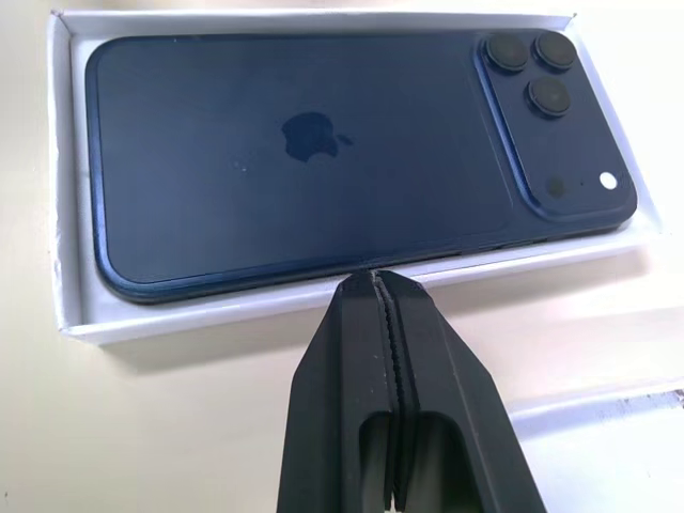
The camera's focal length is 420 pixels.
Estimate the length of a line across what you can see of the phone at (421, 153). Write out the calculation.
True size: about 15.8 cm
Opposite edges: (91, 172), (615, 143)
Apparent size = sqrt((615 - 91)^2 + (172 - 143)^2) = 525 px
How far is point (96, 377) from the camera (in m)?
0.105
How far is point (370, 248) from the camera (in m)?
0.110
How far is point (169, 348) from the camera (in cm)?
10.9
